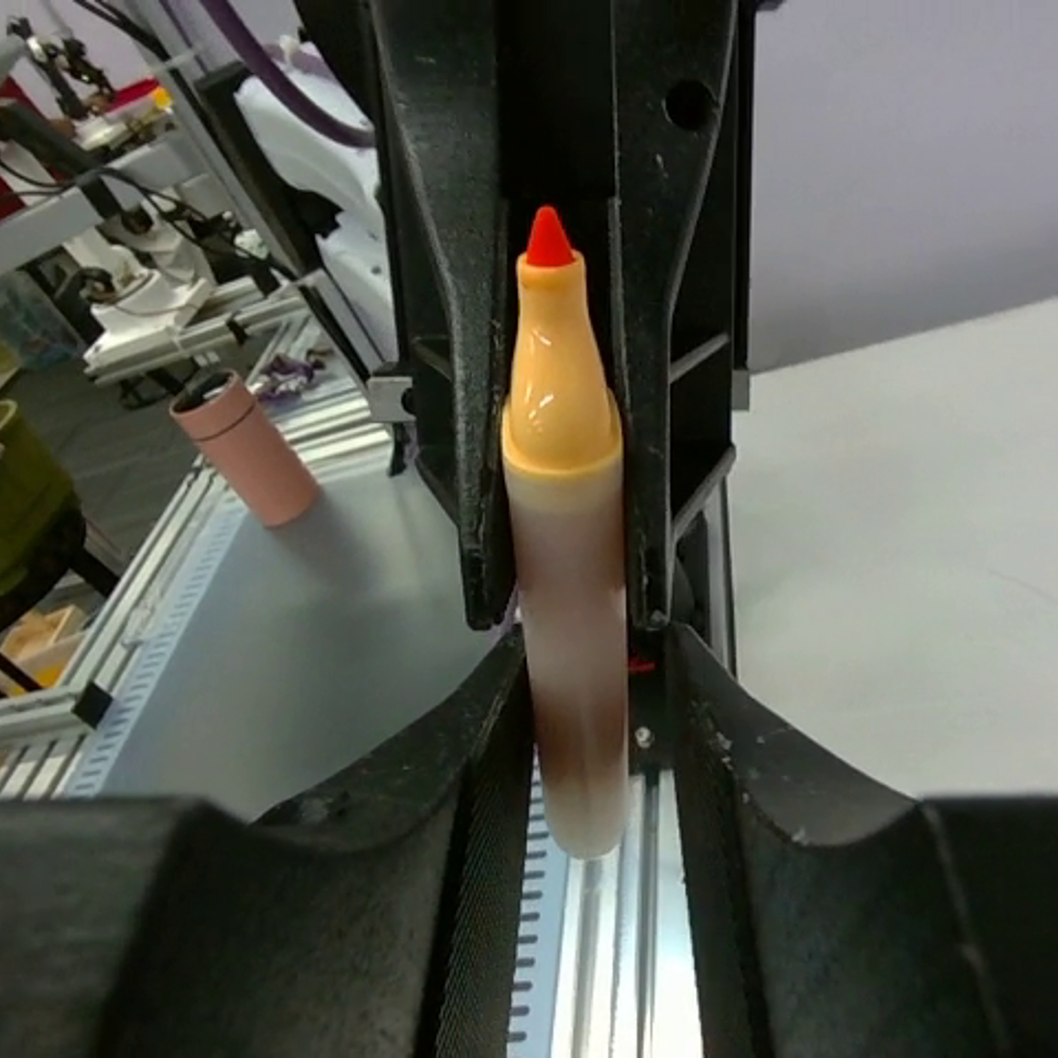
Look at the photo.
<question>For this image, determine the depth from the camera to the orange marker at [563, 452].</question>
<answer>10 centimeters</answer>
